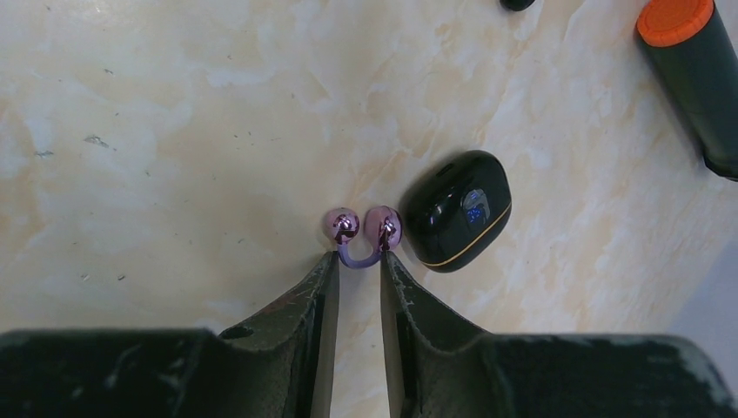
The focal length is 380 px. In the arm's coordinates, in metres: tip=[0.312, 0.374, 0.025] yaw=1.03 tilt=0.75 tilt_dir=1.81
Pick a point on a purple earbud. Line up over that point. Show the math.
Purple earbud: at (345, 224)
Where the gripper would land: (351, 257)
Gap right in the image: about -0.003 m
Gap up in the image: about 0.016 m
Image right, in the arm's axes = (cos(yaw), sin(yaw)) = (cos(1.03), sin(1.03)) = (0.515, 0.857)
Image up, in the arm's axes = (-sin(yaw), cos(yaw)) = (-0.857, 0.515)
Move = gap right * image right + gap up * image up = -0.003 * (0.515, 0.857) + 0.016 * (-0.857, 0.515) = (-0.015, 0.006) m
Goal = tip + move = (0.312, 0.374) + (-0.015, 0.006) = (0.297, 0.380) m
Distance to move = sqrt((-0.015)^2 + 0.006^2) = 0.016 m
Lined up before moving (within 0.02 m)? 0.016 < 0.02, so yes
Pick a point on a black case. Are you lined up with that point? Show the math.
Black case: at (457, 209)
Where the gripper would land: (351, 257)
Gap right in the image: about 0.038 m
Gap up in the image: about 0.020 m
Image right, in the arm's axes = (cos(yaw), sin(yaw)) = (cos(1.03), sin(1.03)) = (0.515, 0.857)
Image up, in the arm's axes = (-sin(yaw), cos(yaw)) = (-0.857, 0.515)
Move = gap right * image right + gap up * image up = 0.038 * (0.515, 0.857) + 0.020 * (-0.857, 0.515) = (0.002, 0.043) m
Goal = tip + move = (0.312, 0.374) + (0.002, 0.043) = (0.314, 0.417) m
Distance to move = sqrt(0.002^2 + 0.043^2) = 0.043 m
Lined up (within 0.02 m)? 0.043 >= 0.02, so no
